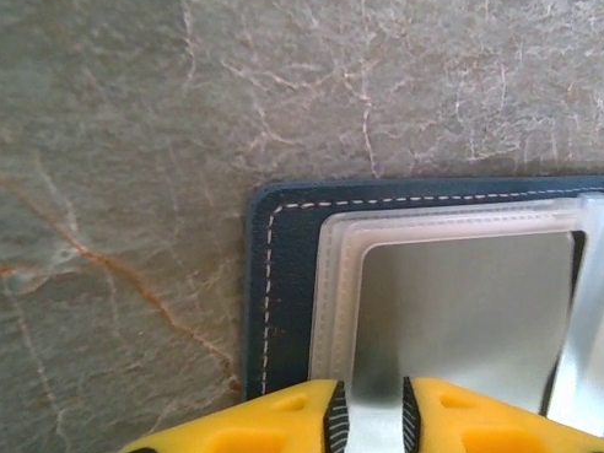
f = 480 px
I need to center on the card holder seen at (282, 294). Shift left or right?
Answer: Left
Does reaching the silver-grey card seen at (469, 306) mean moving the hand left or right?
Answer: Right
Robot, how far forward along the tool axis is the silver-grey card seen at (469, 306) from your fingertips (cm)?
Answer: About 1.7 cm
